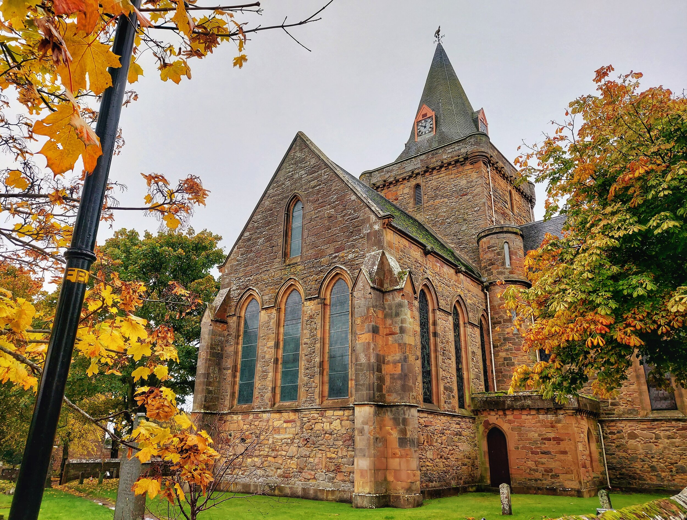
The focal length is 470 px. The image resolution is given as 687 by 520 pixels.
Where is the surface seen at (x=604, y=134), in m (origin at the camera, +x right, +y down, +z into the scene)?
(5.87, -2.82, 10.48)

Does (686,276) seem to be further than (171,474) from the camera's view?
Yes

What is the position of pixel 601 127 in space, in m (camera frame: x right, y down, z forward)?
(5.87, -3.01, 10.60)

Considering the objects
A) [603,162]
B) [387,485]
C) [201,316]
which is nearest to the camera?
[603,162]

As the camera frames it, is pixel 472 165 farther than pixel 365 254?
Yes

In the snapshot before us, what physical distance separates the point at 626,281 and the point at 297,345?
10.8m

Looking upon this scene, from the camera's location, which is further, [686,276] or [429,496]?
[429,496]

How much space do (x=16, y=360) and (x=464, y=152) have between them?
25.8m

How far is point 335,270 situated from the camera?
16.1 meters

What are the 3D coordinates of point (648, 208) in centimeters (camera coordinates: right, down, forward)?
(617, -104, 944)

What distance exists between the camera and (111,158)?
251cm

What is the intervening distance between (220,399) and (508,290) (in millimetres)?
12047

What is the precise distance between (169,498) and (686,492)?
290 inches

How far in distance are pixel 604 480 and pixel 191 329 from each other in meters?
20.2

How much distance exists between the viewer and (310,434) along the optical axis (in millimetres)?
14750

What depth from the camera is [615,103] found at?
10508mm

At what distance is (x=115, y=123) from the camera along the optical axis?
2547mm

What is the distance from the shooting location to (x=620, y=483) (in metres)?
17.8

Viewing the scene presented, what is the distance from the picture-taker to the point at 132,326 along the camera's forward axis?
9.57ft

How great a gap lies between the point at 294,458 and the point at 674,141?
13199mm

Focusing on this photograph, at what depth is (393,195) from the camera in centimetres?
2925

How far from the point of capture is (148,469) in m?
3.06

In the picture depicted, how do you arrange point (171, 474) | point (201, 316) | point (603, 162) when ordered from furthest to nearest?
point (201, 316) > point (603, 162) > point (171, 474)
